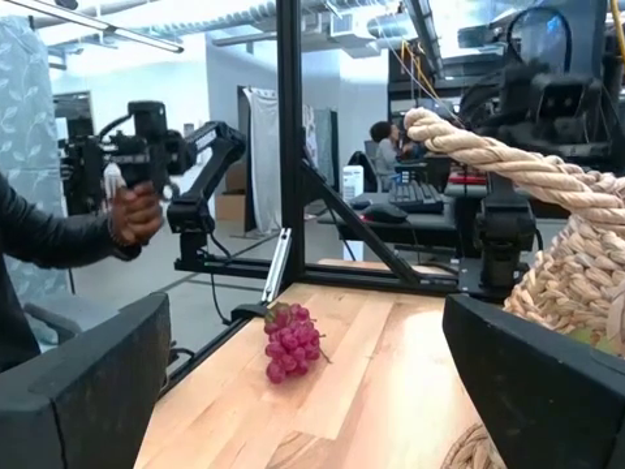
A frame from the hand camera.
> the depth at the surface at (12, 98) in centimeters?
192.9
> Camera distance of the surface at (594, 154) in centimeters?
49.4
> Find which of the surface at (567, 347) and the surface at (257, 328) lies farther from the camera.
surface at (257, 328)
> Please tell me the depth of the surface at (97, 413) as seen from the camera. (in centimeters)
6.5
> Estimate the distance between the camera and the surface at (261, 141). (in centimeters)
495.6
